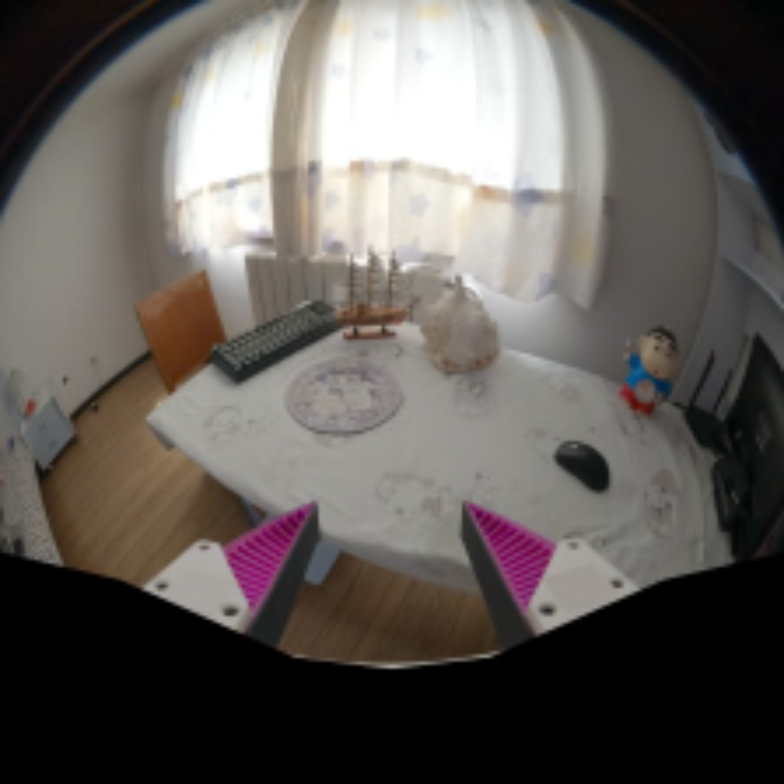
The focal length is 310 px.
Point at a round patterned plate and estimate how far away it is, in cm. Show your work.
Pixel: (344, 397)
Opposite edges: (288, 397), (400, 397)
Size in the image = 400 − 288 = 112 px
Physical size ≈ 21.8 cm
Depth = focal length × physical size / size in the image = 310 × 21.8 / 112 = 60.3 cm
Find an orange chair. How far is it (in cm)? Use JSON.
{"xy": [180, 334], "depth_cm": 94.3}
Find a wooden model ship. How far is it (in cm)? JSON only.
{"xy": [369, 309], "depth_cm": 72.4}
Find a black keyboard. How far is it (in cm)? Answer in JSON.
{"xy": [274, 341], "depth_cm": 66.7}
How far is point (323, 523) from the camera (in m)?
0.386
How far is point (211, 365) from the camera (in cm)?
64.0
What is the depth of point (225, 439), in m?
0.484
